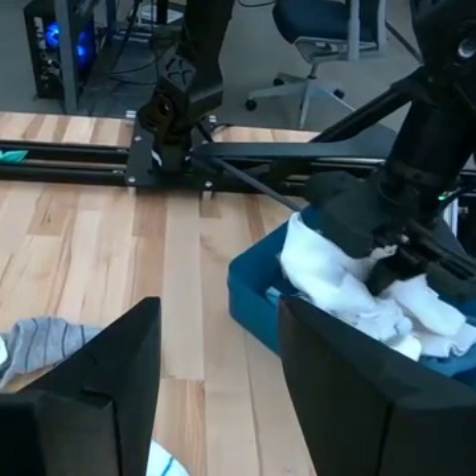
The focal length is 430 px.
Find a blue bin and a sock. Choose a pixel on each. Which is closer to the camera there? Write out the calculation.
Blue bin: at (245, 269), depth ≈ 46.2 cm
Sock: at (439, 316), depth ≈ 39.2 cm
Depths: 39.2 < 46.2
Closer to the camera: sock
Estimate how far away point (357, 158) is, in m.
0.541
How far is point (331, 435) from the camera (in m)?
0.077
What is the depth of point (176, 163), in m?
0.600
